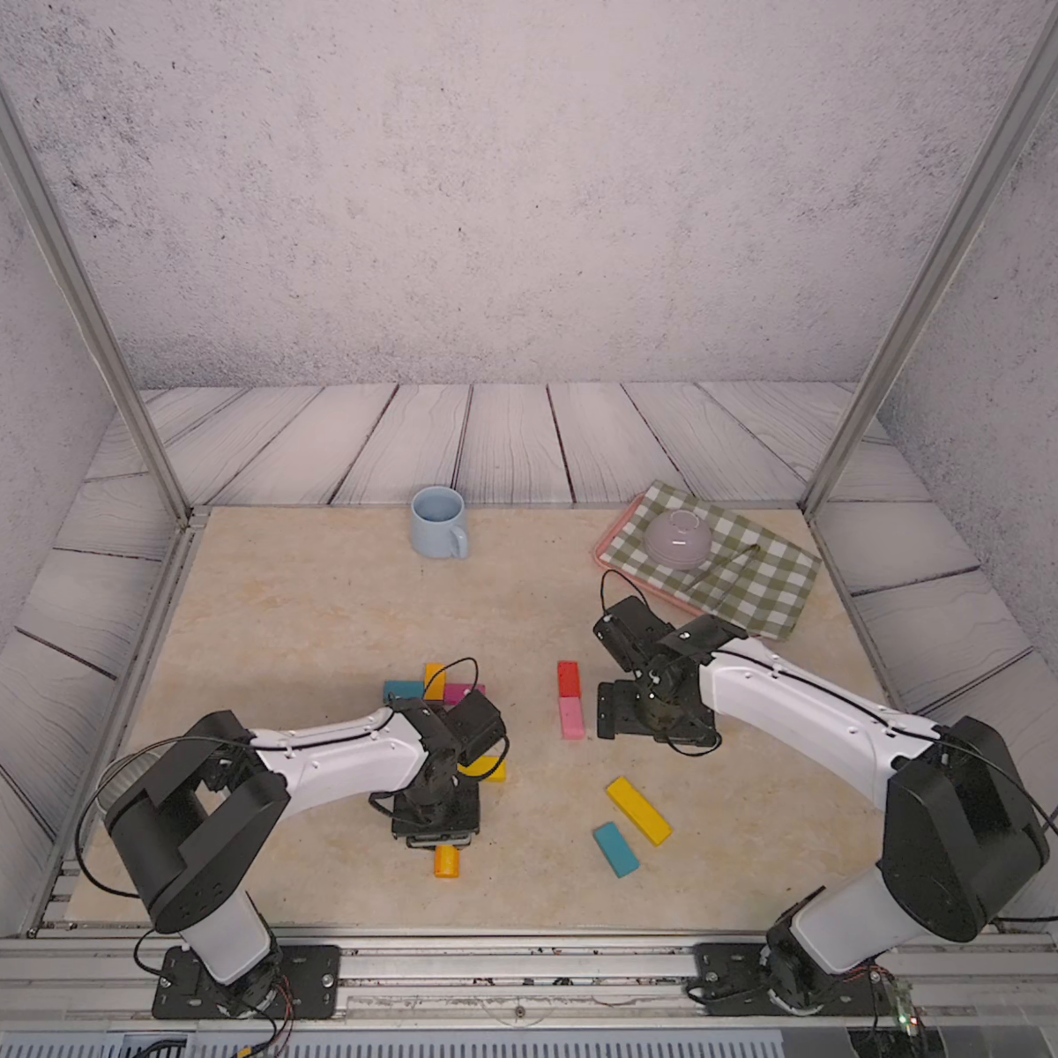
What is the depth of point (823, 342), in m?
1.027
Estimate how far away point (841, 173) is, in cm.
84.5
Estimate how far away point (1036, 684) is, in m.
0.787
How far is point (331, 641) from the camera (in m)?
1.052
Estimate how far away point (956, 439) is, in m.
0.914
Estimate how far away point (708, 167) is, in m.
0.841
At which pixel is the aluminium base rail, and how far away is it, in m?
(1022, 994), 0.740 m
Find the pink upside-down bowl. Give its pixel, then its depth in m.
(678, 540), 1.128 m
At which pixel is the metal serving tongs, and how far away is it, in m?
(756, 547), 1.155 m
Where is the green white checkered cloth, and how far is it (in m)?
(747, 559), 1.147 m
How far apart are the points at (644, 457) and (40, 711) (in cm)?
101.2
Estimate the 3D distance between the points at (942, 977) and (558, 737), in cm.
50.2
